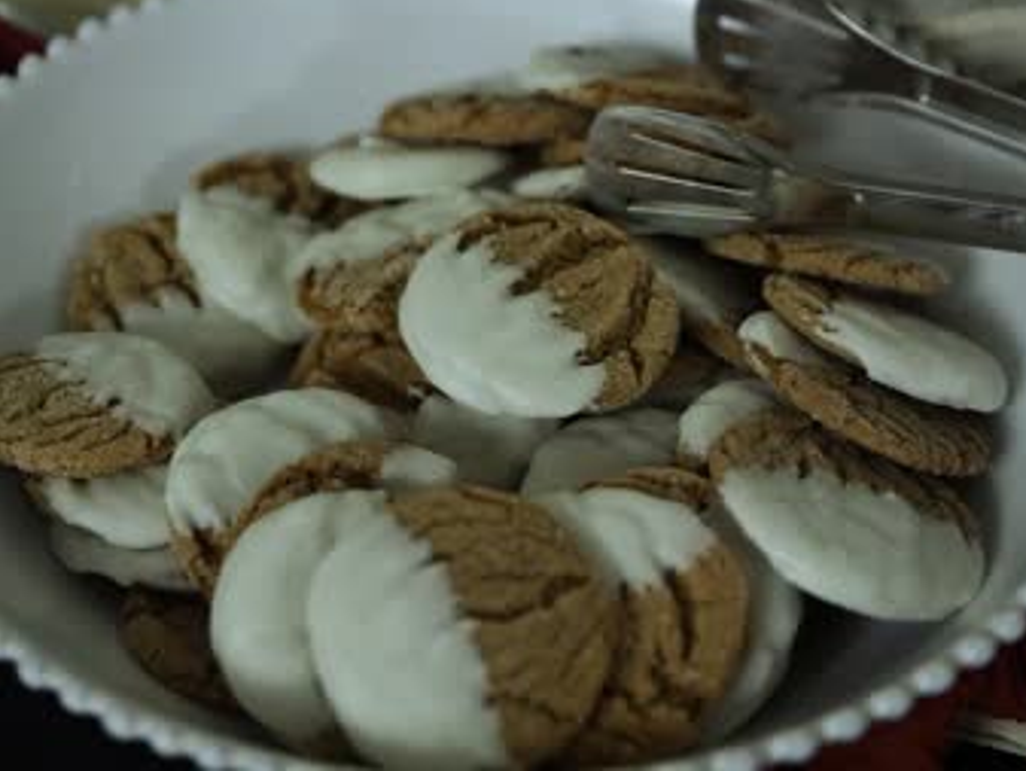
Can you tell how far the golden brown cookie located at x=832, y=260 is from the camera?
About 51.9 cm.
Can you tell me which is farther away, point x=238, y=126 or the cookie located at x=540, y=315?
It's point x=238, y=126.
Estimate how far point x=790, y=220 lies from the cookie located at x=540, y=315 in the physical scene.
6.3 cm or so.
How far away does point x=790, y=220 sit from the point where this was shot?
About 54.0 cm.
